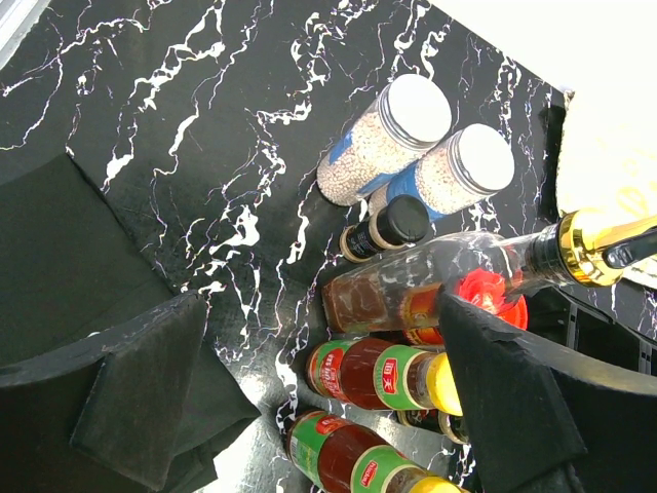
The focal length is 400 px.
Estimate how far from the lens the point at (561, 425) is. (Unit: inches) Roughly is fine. Approximately 3 in.
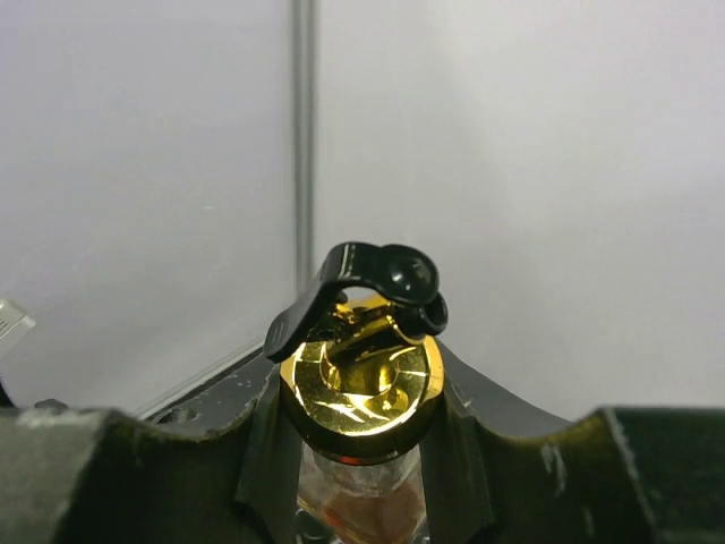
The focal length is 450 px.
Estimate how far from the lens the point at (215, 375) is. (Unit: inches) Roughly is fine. Approximately 31 in.
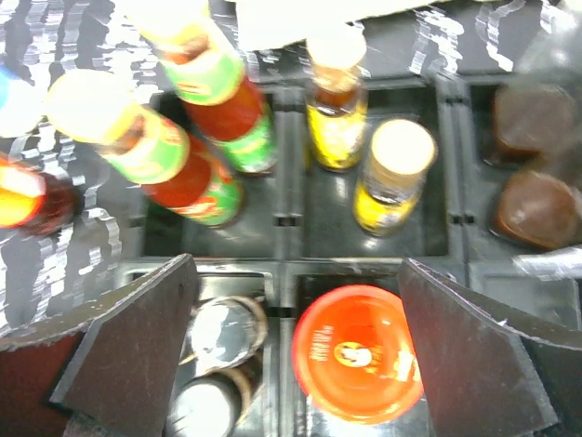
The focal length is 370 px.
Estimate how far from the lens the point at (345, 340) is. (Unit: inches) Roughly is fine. Approximately 7 in.
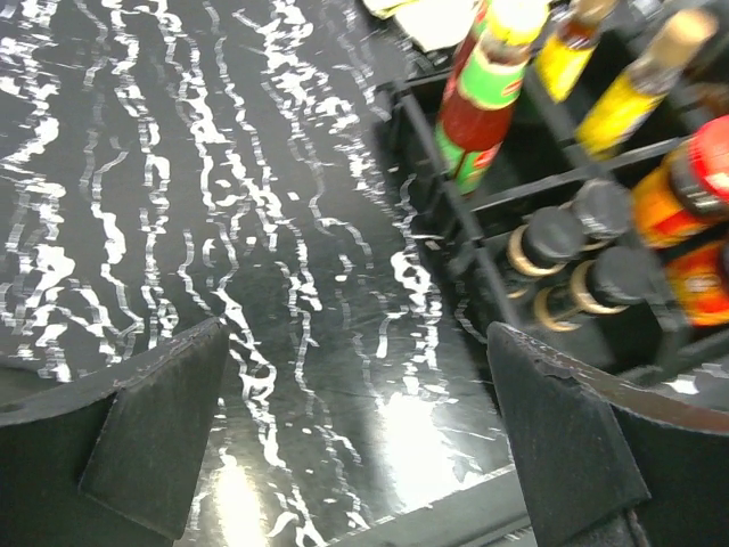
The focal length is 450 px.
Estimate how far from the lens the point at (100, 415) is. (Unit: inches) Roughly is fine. Approximately 3 in.
